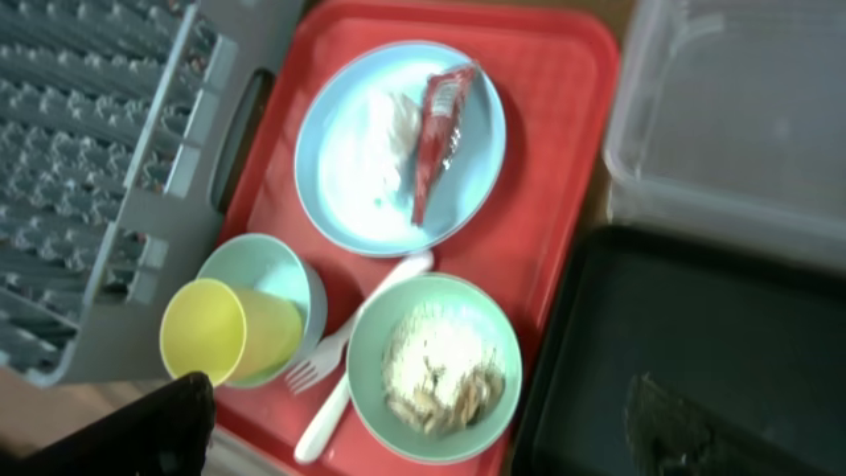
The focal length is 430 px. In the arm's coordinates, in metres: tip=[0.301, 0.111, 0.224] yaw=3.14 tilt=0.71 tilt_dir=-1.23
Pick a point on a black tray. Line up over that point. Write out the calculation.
Black tray: at (715, 319)
Where the gripper would land: (506, 357)
Error right in the image ≈ 0.132 m
Error up in the image ≈ 0.024 m
Image right, in the arm's axes = (cos(yaw), sin(yaw)) = (cos(3.14), sin(3.14)) = (-1.000, 0.002)
Image up, in the arm's axes = (-sin(yaw), cos(yaw)) = (-0.002, -1.000)
Move = error right · image right + error up · image up = 0.132 · (-1.000, 0.002) + 0.024 · (-0.002, -1.000) = (-0.132, -0.024) m
Target = tip + move = (0.301, 0.111) + (-0.132, -0.024) = (0.169, 0.087) m
Distance to move = √((-0.132)² + (-0.024)²) = 0.134 m
Lined up before moving (within 0.02 m)? 0.134 ≥ 0.02, so no
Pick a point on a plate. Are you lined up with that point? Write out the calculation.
Plate: at (365, 224)
Where the gripper would land: (506, 357)
Error right in the image ≈ -0.115 m
Error up in the image ≈ 0.107 m
Image right, in the arm's axes = (cos(yaw), sin(yaw)) = (cos(3.14), sin(3.14)) = (-1.000, 0.002)
Image up, in the arm's axes = (-sin(yaw), cos(yaw)) = (-0.002, -1.000)
Move = error right · image right + error up · image up = -0.115 · (-1.000, 0.002) + 0.107 · (-0.002, -1.000) = (0.115, -0.107) m
Target = tip + move = (0.301, 0.111) + (0.115, -0.107) = (0.416, 0.004) m
Distance to move = √(0.115² + (-0.107)²) = 0.157 m
Lined up (within 0.02 m)? 0.157 ≥ 0.02, so no
